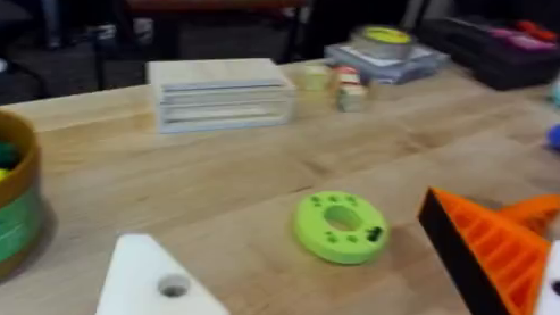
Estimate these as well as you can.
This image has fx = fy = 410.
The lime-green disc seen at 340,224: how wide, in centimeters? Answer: It's about 8.8 cm across.
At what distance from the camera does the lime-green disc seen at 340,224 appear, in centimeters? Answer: Maybe 42.5 cm.
